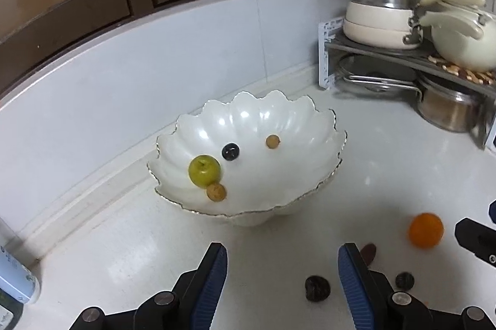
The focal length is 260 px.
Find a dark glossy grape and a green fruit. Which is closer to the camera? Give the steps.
Dark glossy grape: at (404, 282), depth: about 25.3 cm
Green fruit: at (203, 168), depth: about 35.7 cm
Compare the depths: 25.3 < 35.7
Closer: dark glossy grape
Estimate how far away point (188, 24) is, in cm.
35.4
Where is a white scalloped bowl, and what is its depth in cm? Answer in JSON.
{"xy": [267, 183], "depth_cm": 38.6}
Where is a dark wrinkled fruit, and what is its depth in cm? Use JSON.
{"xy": [317, 287], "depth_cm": 25.3}
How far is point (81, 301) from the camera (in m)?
0.259
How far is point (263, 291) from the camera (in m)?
0.276
